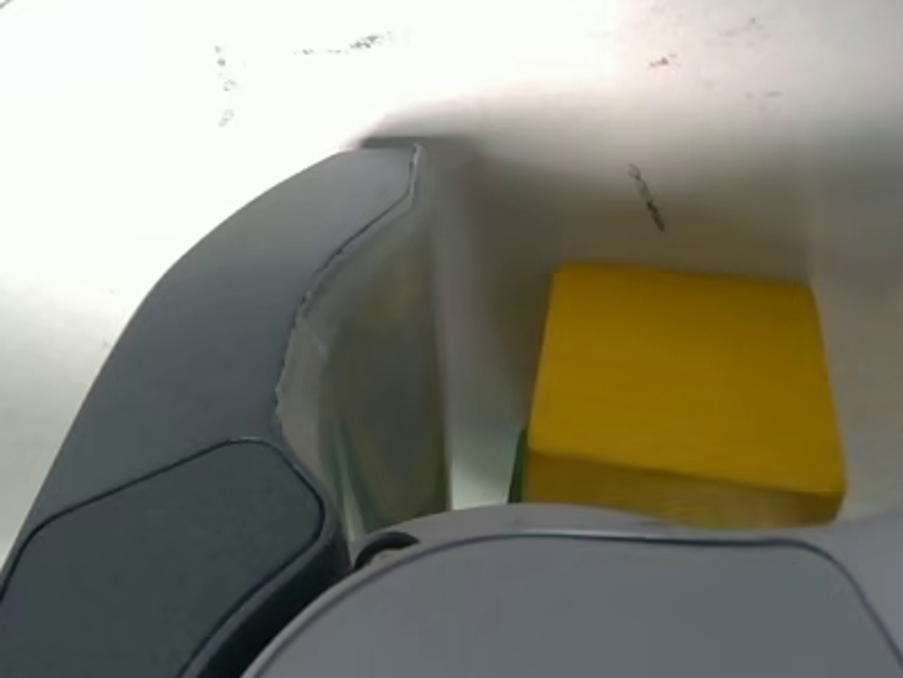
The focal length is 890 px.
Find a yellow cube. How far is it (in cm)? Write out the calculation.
Position in the image: (683, 390)
Opposite edges: (536, 380), (834, 413)
Apparent span = √((834 − 536)² + (413 − 380)²) = 300 px
Physical span ≈ 3.8 cm
Distance = focal length × physical span ÷ apparent span = 890 × 3.8 ÷ 300 = 11.3 cm
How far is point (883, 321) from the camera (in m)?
0.139
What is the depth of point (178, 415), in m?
0.079
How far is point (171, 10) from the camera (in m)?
0.132
